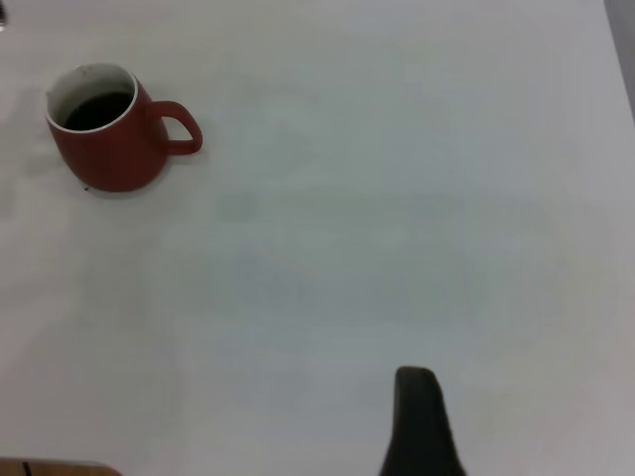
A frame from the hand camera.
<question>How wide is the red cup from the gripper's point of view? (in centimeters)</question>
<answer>9.4</answer>
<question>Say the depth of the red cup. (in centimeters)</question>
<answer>50.5</answer>
